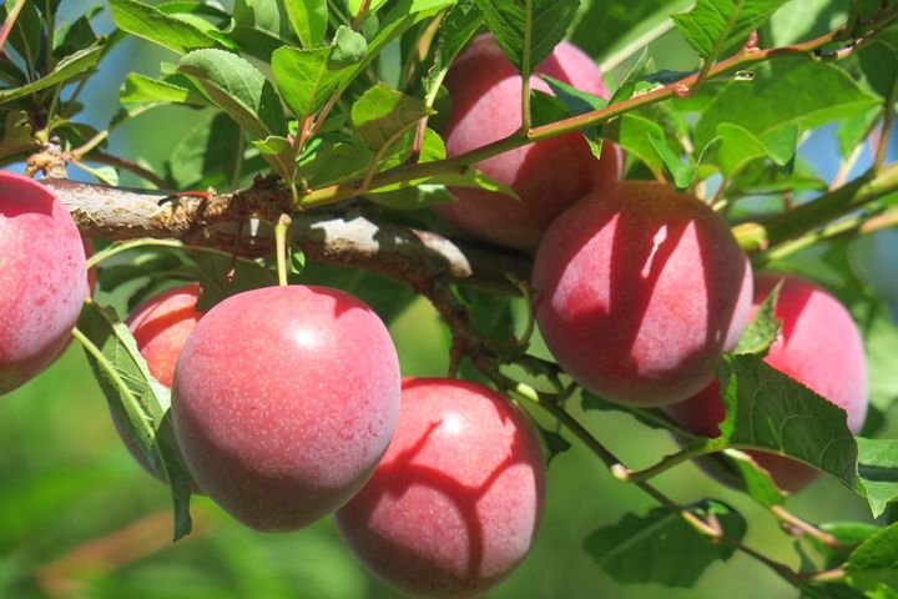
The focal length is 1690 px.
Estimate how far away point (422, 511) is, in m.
0.380
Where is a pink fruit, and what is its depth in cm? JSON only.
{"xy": [284, 403], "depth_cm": 33.8}
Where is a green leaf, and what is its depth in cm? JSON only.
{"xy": [137, 402], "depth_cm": 37.3}
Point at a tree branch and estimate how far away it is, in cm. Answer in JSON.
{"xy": [304, 230], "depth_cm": 39.2}
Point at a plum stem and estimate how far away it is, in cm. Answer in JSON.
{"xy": [662, 463], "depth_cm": 39.6}
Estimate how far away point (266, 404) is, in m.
0.338
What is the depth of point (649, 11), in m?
0.460
